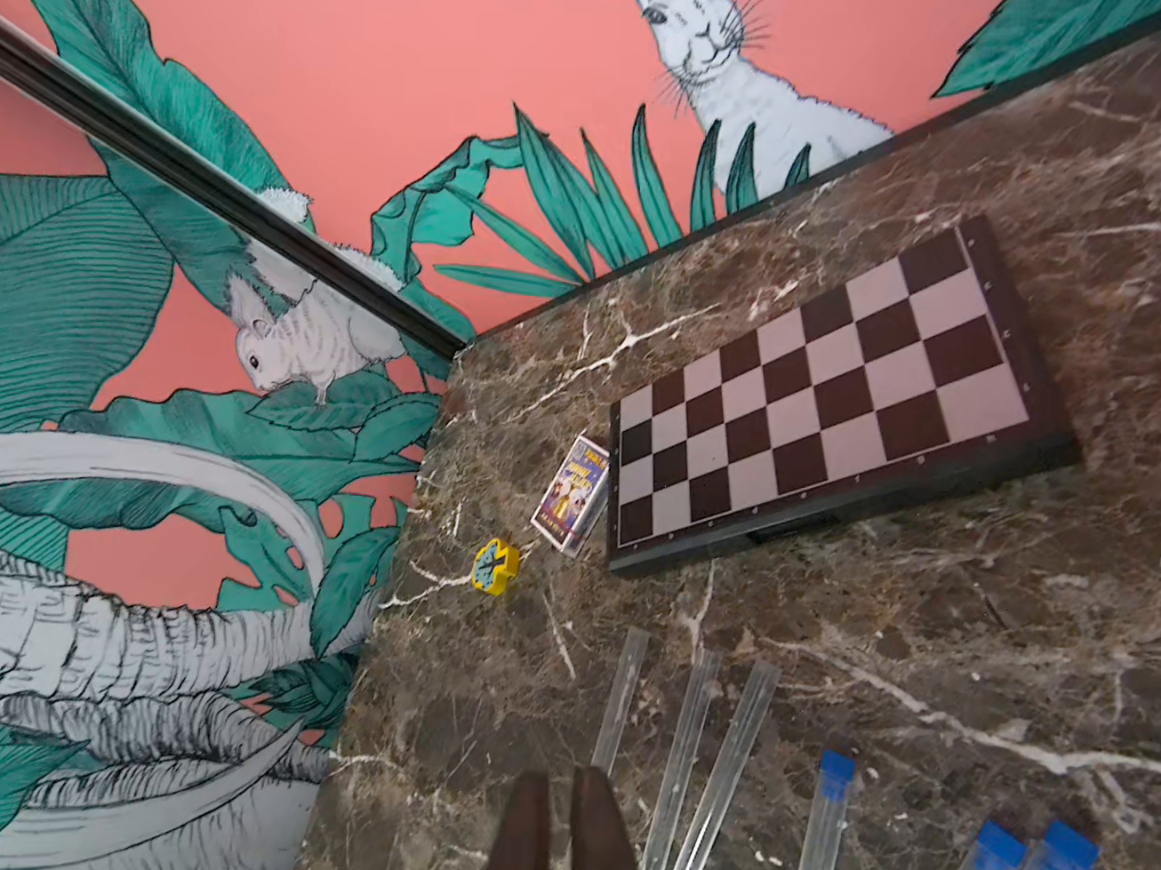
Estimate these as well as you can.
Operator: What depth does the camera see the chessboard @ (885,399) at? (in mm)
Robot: Roughly 343mm.
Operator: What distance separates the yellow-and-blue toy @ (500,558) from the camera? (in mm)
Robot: Roughly 575mm.
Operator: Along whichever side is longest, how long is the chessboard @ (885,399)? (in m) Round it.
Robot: Roughly 0.27m.
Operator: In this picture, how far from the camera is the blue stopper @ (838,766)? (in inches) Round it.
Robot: Roughly 12in.
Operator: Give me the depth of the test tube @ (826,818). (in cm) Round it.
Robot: Roughly 30cm.
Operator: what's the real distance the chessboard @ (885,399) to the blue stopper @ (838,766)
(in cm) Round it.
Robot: Roughly 19cm.
